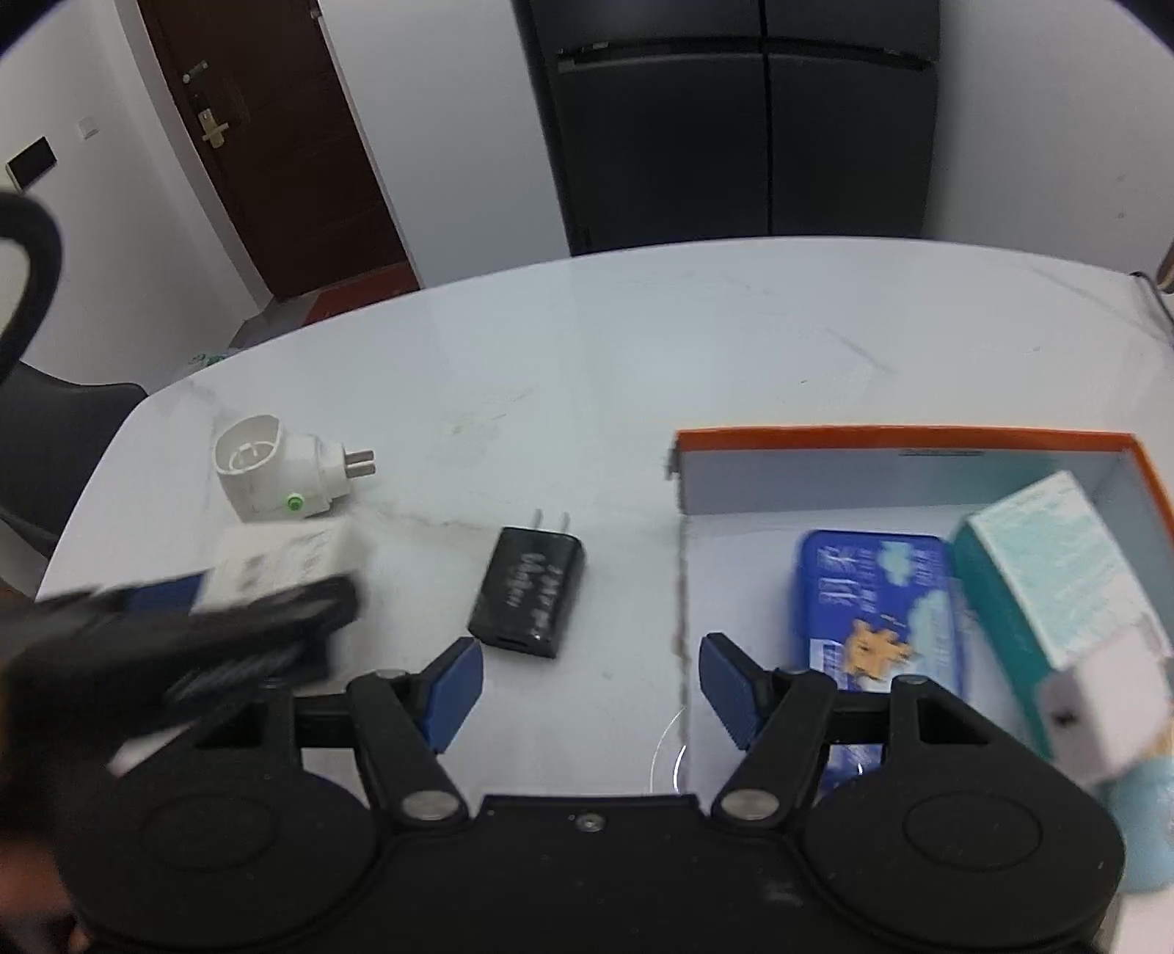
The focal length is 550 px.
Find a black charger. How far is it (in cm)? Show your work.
Position in the image: (529, 591)
Endpoints: (509, 650), (546, 531)
Span in pixels = sqrt((546 - 509)**2 + (650 - 531)**2) = 125 px
Physical span ~ 4.8 cm
Depth = focal length * physical span / span in pixels = 550 * 4.8 / 125 = 21.1 cm
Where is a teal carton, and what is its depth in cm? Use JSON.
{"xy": [1057, 573], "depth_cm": 14.9}
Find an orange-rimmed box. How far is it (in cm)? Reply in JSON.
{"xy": [902, 439], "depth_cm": 18.3}
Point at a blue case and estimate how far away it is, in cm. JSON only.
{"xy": [877, 609], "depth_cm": 15.7}
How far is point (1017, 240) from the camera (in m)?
0.731
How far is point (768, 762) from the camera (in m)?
0.066
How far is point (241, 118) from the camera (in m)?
1.280
